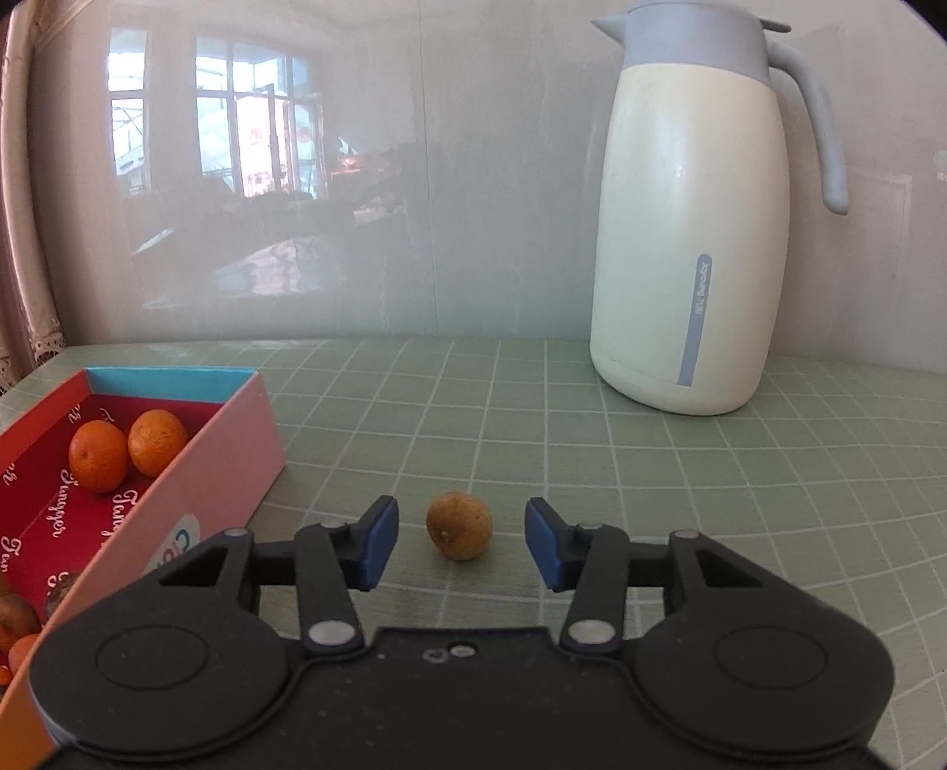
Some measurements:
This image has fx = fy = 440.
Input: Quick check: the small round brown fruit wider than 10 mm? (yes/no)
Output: Yes
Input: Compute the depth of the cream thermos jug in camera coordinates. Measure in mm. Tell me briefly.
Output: It's 204 mm away.
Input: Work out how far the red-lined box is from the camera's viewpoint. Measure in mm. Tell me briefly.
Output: The red-lined box sits about 182 mm away.
